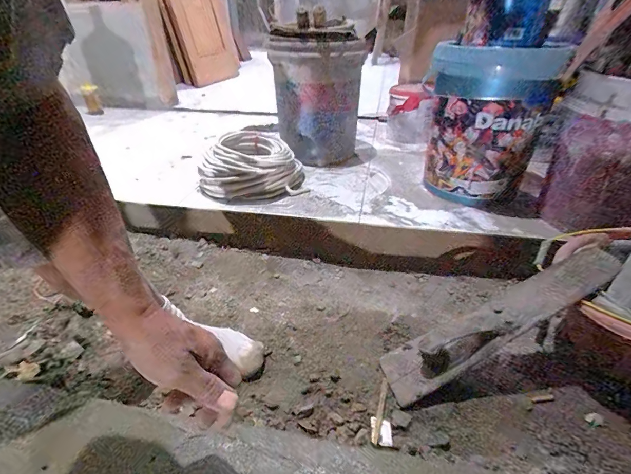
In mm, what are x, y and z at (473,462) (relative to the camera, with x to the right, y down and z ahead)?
(247, 351, 535)

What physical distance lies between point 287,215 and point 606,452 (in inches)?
30.46

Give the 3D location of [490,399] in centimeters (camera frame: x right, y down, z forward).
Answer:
(31.5, 29.1, 61.8)

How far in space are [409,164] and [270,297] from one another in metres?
0.695

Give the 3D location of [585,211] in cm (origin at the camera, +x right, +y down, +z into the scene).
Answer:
(65.1, -6.3, 83.0)

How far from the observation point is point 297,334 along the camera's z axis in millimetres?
759

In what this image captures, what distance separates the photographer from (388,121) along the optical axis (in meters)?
1.607

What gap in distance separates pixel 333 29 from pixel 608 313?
960 mm

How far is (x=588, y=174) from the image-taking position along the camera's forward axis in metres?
0.764

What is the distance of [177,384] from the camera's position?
30.1 centimetres

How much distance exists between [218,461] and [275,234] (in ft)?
1.970

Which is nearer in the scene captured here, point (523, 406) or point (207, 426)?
point (207, 426)

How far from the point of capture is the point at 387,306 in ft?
2.670

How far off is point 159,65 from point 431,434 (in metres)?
2.143

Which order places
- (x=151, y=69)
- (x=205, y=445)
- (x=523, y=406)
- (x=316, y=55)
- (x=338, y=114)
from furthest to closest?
(x=151, y=69) → (x=338, y=114) → (x=316, y=55) → (x=523, y=406) → (x=205, y=445)

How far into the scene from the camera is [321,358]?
707 mm

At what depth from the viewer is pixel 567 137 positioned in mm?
828

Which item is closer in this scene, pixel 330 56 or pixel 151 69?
pixel 330 56

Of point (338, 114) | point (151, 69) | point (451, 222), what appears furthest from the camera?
point (151, 69)

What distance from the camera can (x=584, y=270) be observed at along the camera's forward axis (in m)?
0.620

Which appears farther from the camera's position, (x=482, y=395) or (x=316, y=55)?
(x=316, y=55)

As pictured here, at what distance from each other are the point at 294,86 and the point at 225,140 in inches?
11.33

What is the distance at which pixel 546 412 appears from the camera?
60.3 centimetres
